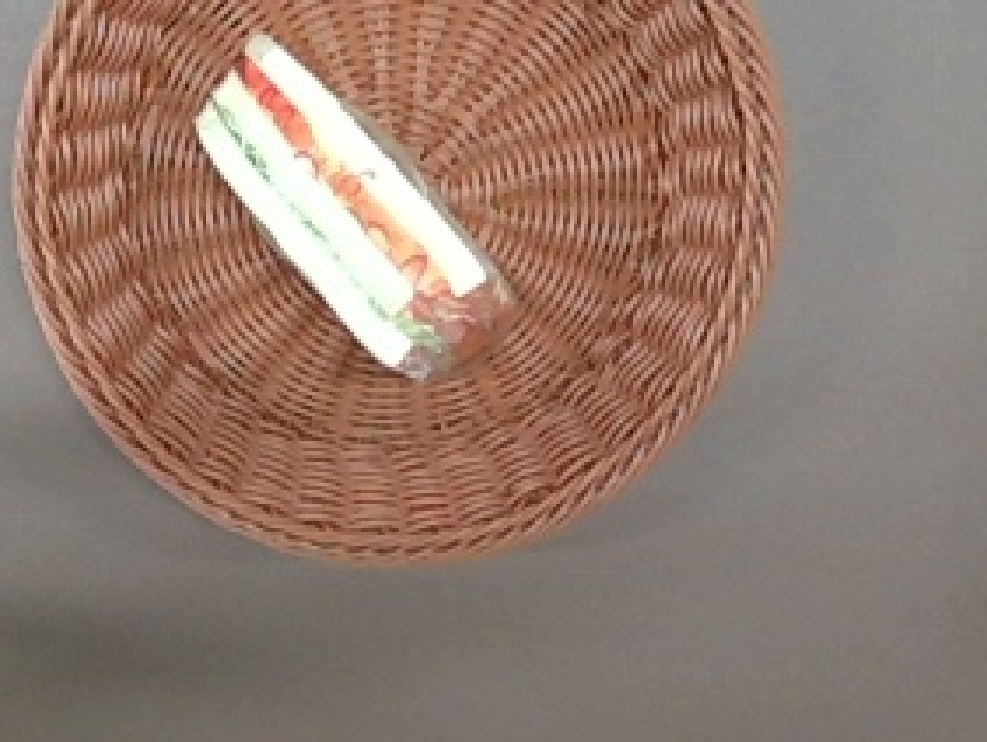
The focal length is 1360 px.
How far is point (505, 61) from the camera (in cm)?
54.1
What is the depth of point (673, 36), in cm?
52.2
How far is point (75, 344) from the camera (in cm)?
53.4
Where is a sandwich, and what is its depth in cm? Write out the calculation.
Position in the image: (348, 218)
Endpoints: (284, 257), (398, 159)
Size in pixels = sqrt((398 - 284)^2 + (257 - 159)^2) = 150 px
Real size ≈ 5.3 cm
Depth = focal length * real size / size in pixels = 1360 * 5.3 / 150 = 48.1 cm
